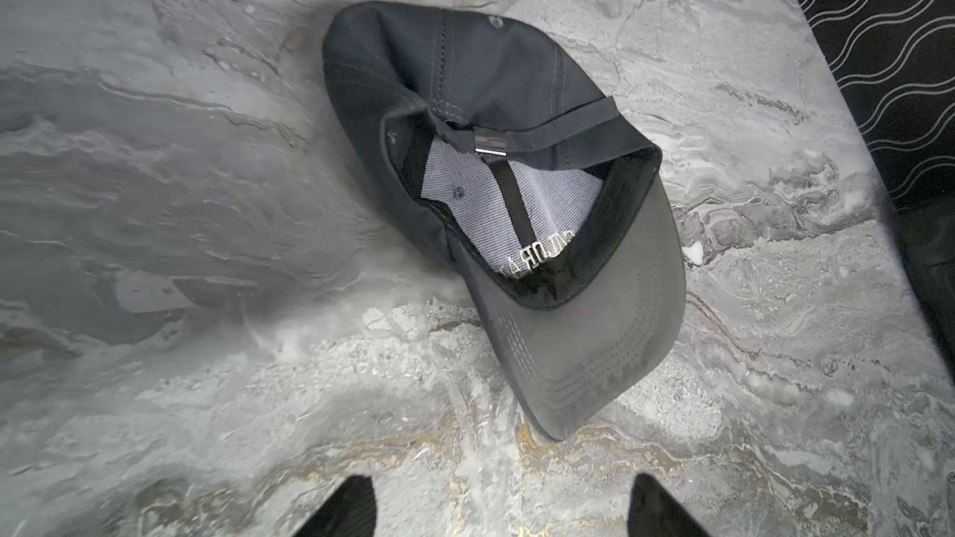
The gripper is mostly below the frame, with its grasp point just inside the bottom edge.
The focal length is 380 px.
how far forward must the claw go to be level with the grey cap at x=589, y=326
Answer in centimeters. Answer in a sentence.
The grey cap at x=589, y=326 lies ahead of the gripper tips, along the gripper axis, by 13.8 cm.
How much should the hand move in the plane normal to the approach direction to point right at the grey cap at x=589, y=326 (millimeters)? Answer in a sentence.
The alignment correction needed for the grey cap at x=589, y=326 in the gripper frame is 55 mm to the right and 41 mm down.
